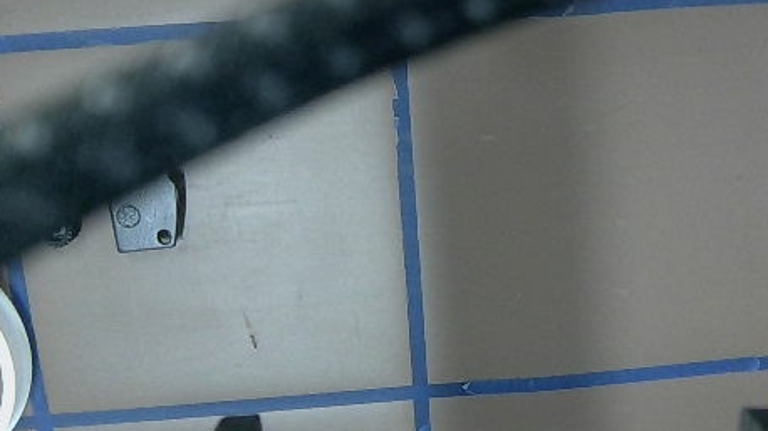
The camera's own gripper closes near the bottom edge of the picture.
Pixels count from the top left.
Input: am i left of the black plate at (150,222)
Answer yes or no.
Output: No.
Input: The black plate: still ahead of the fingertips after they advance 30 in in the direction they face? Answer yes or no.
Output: No.
